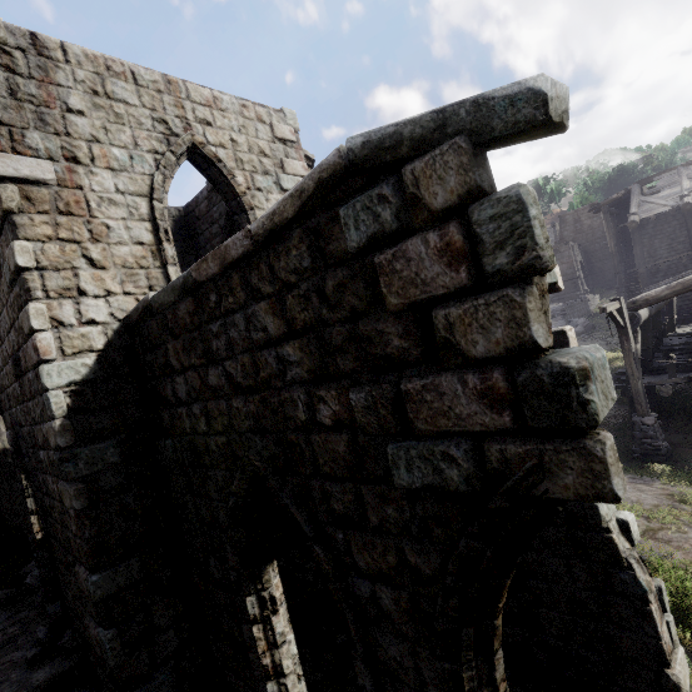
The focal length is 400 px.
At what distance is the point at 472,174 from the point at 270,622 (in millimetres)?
5242

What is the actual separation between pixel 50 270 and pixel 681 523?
12.6 metres

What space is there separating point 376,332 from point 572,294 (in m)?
45.5

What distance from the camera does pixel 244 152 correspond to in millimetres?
8352

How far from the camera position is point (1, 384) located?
876 centimetres

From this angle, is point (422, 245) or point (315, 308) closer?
point (422, 245)

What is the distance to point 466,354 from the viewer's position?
7.65ft

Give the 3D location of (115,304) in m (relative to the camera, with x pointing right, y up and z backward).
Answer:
(-3.53, 0.63, -6.09)

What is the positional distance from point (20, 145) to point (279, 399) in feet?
18.0

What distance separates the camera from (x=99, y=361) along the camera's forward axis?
5.81m

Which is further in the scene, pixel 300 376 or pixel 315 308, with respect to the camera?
pixel 300 376

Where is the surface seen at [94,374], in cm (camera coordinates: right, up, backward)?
(-361, -41, -572)

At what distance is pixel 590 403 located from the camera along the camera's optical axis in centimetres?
196

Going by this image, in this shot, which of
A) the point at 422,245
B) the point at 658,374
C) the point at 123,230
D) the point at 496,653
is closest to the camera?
the point at 422,245

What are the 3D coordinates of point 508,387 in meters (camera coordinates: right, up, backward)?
(0.90, -0.23, -2.23)

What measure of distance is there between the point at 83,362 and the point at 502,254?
19.0 feet

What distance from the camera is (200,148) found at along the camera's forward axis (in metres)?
7.56

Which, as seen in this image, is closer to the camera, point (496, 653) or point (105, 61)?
point (496, 653)

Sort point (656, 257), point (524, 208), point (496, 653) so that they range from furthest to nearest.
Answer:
point (656, 257)
point (496, 653)
point (524, 208)

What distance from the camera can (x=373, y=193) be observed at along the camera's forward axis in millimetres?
2608

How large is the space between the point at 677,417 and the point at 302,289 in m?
16.2

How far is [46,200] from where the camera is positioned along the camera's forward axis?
18.6 ft

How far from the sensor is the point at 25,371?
20.9 feet
